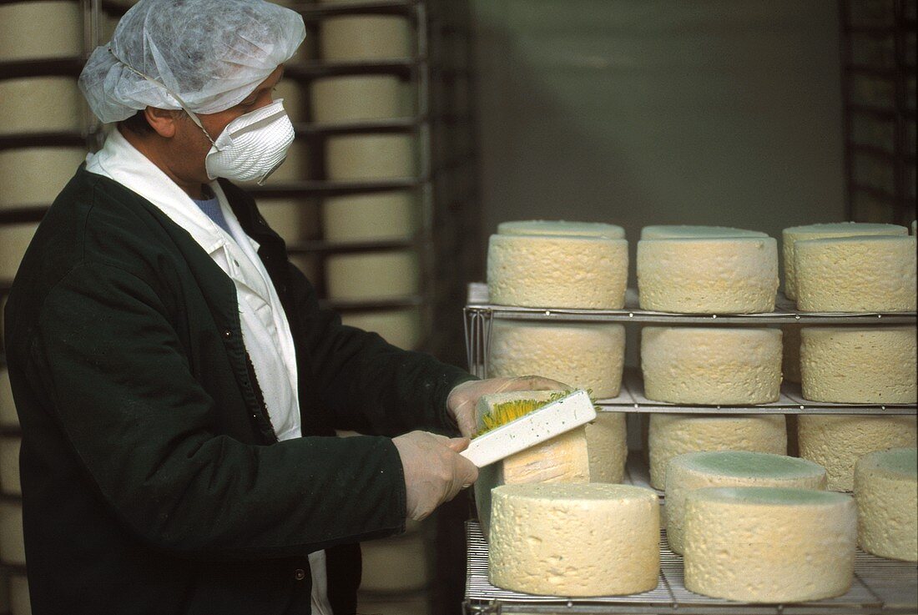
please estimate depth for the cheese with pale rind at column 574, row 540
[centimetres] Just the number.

181

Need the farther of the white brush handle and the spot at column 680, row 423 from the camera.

spot at column 680, row 423

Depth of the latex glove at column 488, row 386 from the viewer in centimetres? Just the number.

221

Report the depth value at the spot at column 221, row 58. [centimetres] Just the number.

209

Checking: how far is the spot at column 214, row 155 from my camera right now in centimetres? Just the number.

212

